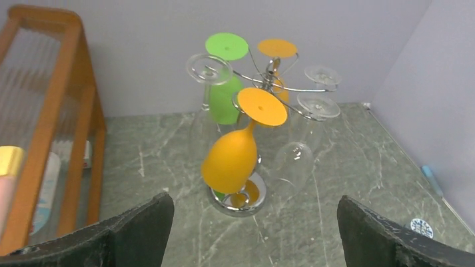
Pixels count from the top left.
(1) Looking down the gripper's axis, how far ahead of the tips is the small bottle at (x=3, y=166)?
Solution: 10.0 centimetres
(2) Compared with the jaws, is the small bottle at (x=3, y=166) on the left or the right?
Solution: left
